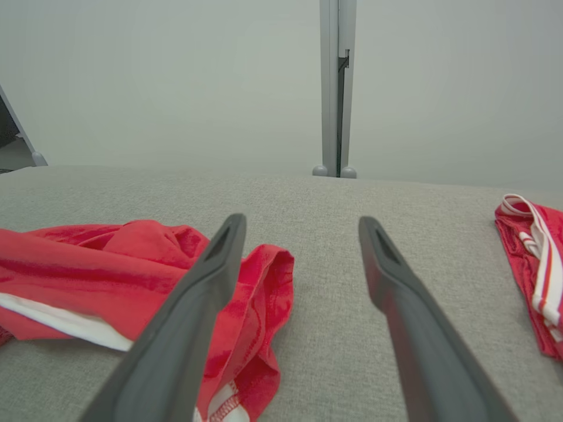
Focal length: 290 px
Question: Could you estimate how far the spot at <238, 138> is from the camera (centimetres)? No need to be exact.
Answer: approximately 75 cm

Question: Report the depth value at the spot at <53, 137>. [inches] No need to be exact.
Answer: approximately 38 in

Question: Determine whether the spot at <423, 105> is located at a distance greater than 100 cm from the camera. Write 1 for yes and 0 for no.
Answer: 0

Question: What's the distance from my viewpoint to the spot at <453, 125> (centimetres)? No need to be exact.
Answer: approximately 58 cm

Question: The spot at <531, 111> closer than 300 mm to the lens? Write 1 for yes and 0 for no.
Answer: 0

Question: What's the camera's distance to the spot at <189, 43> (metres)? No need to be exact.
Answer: approximately 0.66 m

